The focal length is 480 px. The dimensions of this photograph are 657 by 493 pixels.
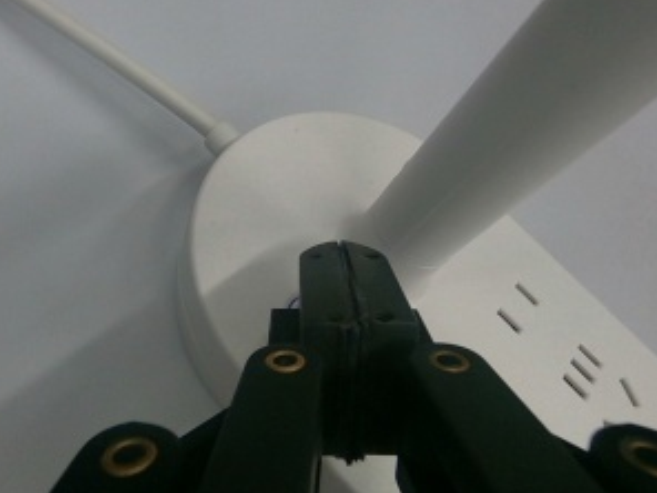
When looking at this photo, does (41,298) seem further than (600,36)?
Yes

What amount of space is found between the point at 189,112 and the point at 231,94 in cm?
3.8

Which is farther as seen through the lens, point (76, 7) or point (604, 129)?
point (76, 7)

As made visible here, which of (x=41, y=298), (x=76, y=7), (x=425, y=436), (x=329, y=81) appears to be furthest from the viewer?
(x=329, y=81)

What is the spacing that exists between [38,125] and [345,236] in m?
0.100

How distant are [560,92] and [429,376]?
46 millimetres

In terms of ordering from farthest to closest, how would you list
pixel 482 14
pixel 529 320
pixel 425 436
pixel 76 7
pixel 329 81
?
pixel 482 14
pixel 329 81
pixel 76 7
pixel 529 320
pixel 425 436

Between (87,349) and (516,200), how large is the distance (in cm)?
10.5

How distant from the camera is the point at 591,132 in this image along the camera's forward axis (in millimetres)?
78

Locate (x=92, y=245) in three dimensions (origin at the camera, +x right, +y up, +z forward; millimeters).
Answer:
(-66, 0, 130)

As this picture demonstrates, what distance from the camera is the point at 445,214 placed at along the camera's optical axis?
98 millimetres

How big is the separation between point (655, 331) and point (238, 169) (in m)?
0.190

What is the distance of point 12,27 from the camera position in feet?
0.508

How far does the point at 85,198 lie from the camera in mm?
136

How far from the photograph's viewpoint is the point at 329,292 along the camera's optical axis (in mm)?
84

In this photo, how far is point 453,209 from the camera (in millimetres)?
98

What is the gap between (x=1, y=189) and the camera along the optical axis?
0.418 feet

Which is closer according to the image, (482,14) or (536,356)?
(536,356)

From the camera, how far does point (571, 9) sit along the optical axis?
6.8 cm

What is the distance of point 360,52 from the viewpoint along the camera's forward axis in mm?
227

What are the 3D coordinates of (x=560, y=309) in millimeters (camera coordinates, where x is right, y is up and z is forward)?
(68, -19, 147)

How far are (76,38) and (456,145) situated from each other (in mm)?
132

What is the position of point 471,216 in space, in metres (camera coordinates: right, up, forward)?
(0.028, 0.006, 0.098)
